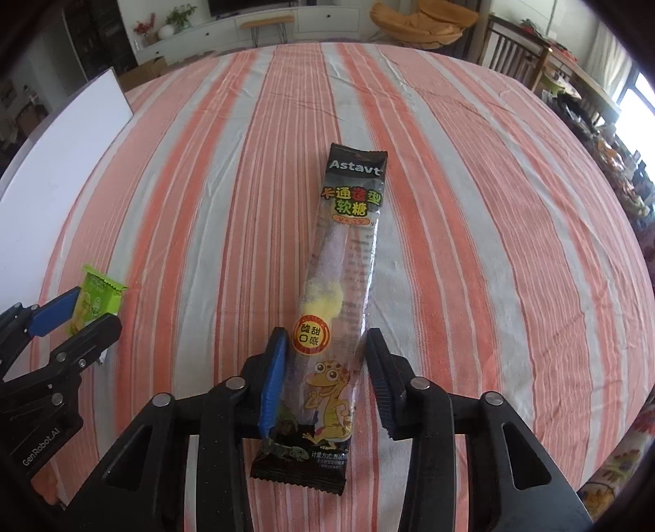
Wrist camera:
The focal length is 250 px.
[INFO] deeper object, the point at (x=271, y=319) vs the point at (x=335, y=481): The point at (x=271, y=319)
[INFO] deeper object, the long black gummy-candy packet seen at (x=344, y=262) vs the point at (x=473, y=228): The point at (x=473, y=228)
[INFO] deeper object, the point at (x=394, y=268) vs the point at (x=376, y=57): The point at (x=376, y=57)
